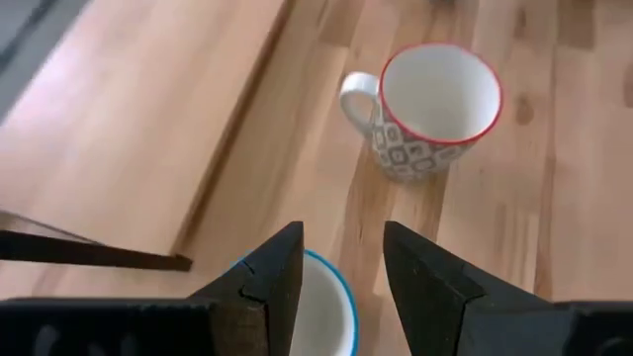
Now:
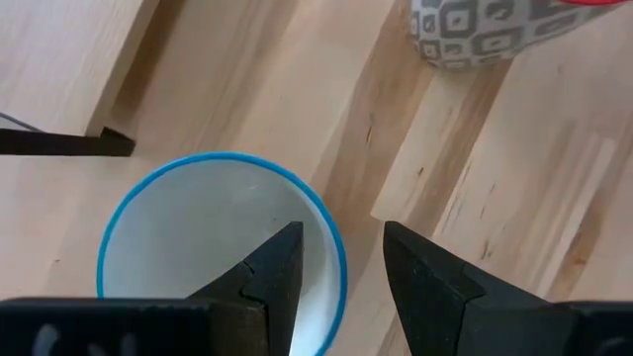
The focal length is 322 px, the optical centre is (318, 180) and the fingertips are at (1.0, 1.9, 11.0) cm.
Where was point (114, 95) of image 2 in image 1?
[186, 227]
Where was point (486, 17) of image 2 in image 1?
[411, 153]
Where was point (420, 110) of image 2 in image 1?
[394, 212]
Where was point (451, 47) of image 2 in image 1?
[400, 170]
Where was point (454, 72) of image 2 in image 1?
[410, 184]
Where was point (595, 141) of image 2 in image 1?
[523, 214]
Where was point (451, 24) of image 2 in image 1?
[395, 158]
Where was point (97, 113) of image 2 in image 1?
[176, 240]
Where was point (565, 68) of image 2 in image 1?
[485, 170]
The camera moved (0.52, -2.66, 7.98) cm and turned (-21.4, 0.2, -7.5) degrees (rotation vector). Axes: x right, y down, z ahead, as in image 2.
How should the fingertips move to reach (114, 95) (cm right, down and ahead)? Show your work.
Same point in image 1: (186, 227)
Lens distortion: small
Without the rotation = (186, 227) rotated by (21.4, -0.2, 7.5) degrees = (184, 87)
Shift in x = 184 - 114 = 70 px
Pixels from centre = 184 - 318 = -134 px
Depth = (focal length · move right - pixels from centre · move ahead) / shift = (322 · 0.52 - (-134) · 7.98) / 70 = (167.44 - (-1069.32)) / 70 = 1236.76 / 70 = 17.7 cm
Right of the camera ≈ -11.4 cm
Down from the camera ≈ -4.8 cm
Offset = (right, down, depth) - fingertips = (-11.4, -4.8, 17.7) - (1.0, 1.9, 11.0) = (-12.4, -6.7, 6.7) cm
Between the fingers? no
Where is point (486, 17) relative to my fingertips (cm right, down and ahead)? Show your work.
Same point in image 1: (411, 153)
Lens distortion: small
Without the rotation = (411, 153) rotated by (21.4, -0.2, 7.5) degrees = (431, 37)
Shift in x = 431 - 486 = -55 px
Pixels from centre = 431 - 318 = 113 px
Depth = (focal length · move right - pixels from centre · move ahead) / shift = (322 · 0.52 - 113 · 7.98) / (-55) = (167.44 - 901.74) / (-55) = -734.3 / (-55) = 13.4 cm
Right of the camera ≈ 7.1 cm
Down from the camera ≈ -6.9 cm
Offset = (right, down, depth) - fingertips = (7.1, -6.9, 13.4) - (1.0, 1.9, 11.0) = (6.1, -8.8, 2.4) cm
Between the fingers? no
